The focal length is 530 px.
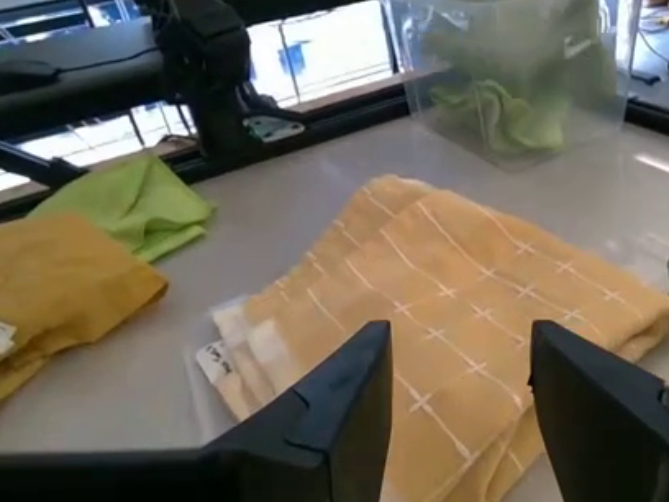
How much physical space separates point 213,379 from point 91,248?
0.169 m

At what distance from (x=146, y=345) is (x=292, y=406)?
340 millimetres

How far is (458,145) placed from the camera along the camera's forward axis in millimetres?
550

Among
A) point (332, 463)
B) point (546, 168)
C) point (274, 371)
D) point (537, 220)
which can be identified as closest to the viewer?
point (332, 463)

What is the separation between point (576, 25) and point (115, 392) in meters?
0.437

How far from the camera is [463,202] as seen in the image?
32.9cm

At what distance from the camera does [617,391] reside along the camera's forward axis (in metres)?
0.069

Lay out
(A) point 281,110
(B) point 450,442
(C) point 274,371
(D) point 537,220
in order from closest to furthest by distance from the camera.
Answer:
(B) point 450,442
(C) point 274,371
(D) point 537,220
(A) point 281,110

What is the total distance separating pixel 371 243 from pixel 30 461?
0.295m

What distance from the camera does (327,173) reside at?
56.8 cm

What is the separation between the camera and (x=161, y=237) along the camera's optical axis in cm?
51.3

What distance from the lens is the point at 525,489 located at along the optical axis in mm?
224

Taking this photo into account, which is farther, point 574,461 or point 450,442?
point 450,442

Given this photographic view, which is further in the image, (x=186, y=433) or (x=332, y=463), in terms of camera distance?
(x=186, y=433)

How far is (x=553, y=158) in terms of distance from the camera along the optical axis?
0.481 m

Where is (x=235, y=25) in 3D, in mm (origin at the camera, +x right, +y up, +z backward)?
(-97, 227, -555)

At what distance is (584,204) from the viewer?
0.402 metres

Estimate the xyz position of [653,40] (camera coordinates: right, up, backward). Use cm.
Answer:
(244.1, 162.6, -375.1)

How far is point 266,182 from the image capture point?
0.582 m

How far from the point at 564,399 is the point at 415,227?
0.246 metres

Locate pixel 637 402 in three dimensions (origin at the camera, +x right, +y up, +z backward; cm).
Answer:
(4.0, -2.0, -6.5)

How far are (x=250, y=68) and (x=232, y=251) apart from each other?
23.0cm

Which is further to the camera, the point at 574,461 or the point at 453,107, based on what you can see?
the point at 453,107
